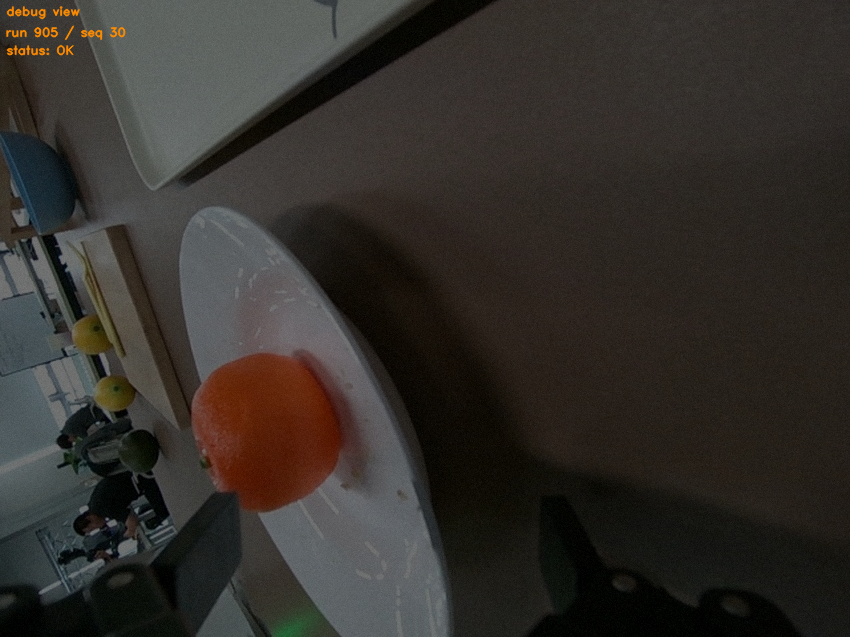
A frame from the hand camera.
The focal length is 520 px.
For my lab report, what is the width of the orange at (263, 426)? about 0.060 meters
